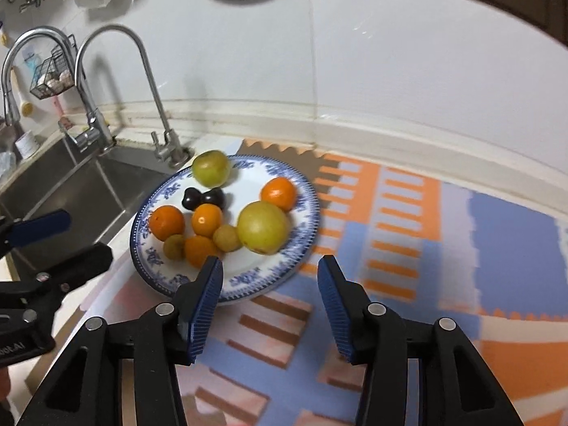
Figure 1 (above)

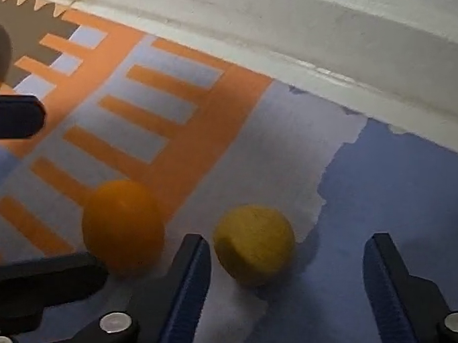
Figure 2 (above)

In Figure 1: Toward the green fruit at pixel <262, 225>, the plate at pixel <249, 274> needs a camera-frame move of 1.2 centimeters right, 4.5 centimeters up and 0.0 centimeters forward.
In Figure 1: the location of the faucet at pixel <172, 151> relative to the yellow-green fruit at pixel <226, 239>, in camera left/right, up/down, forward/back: 12.3 centimeters left, 11.5 centimeters up and 16.2 centimeters forward
